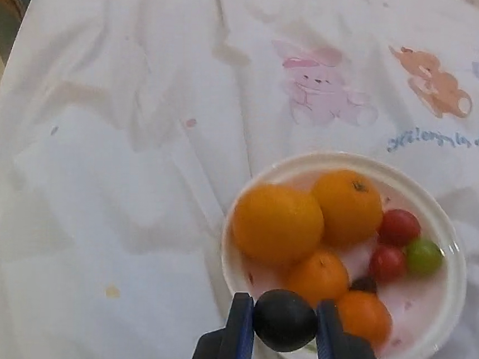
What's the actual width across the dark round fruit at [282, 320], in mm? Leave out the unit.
23
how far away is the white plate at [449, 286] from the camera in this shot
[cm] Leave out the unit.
25.4
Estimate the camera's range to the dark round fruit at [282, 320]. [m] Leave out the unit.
0.112
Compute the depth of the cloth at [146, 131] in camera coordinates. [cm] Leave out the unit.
29.6
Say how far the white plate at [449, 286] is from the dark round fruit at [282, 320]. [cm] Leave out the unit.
19.7
